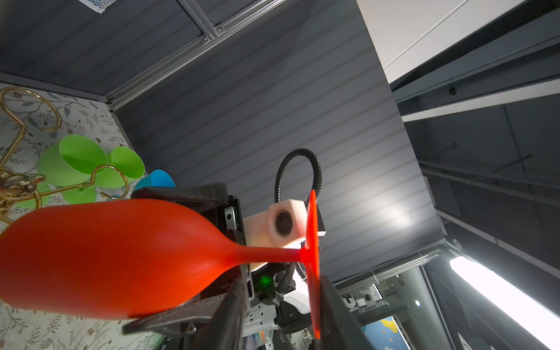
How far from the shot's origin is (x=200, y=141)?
0.766 metres

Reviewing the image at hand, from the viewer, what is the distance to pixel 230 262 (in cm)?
11.4

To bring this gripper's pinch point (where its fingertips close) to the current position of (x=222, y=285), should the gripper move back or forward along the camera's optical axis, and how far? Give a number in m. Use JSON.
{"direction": "forward", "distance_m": 0.062}

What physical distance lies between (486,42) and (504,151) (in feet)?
4.006

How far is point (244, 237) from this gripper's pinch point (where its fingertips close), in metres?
0.110

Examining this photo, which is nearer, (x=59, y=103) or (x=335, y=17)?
(x=59, y=103)

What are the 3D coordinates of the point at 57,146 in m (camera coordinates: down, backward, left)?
(-0.048, -0.355, 0.404)

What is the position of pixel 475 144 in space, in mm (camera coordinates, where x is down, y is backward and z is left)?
(-398, -2701, -2698)

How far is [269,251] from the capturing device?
0.377ft

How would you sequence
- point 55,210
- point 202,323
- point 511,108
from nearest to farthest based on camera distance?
1. point 55,210
2. point 202,323
3. point 511,108

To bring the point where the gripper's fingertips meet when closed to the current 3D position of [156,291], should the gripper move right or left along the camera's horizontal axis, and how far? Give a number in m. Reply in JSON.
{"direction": "left", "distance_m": 0.062}

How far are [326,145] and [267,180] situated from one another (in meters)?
0.254

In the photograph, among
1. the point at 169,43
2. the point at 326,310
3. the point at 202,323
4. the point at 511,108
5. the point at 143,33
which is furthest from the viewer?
the point at 511,108

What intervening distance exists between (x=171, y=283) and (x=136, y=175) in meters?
0.513

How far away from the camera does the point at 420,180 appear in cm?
72.3

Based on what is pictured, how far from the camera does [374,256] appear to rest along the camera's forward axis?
0.781 m

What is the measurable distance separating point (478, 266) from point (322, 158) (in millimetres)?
557

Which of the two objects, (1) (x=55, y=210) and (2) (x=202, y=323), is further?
(2) (x=202, y=323)

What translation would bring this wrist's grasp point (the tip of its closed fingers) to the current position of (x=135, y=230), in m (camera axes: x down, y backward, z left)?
(-0.025, 0.000, 0.070)

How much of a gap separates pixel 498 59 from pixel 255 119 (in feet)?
8.917

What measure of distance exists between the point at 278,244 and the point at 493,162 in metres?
3.656

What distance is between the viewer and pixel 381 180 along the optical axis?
0.734m

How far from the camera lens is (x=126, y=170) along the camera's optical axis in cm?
50.4

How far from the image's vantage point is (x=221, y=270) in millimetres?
115

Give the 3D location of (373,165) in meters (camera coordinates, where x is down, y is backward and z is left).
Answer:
(-0.033, -0.728, -0.348)

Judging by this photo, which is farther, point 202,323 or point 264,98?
point 264,98

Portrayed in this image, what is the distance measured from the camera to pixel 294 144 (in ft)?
2.427
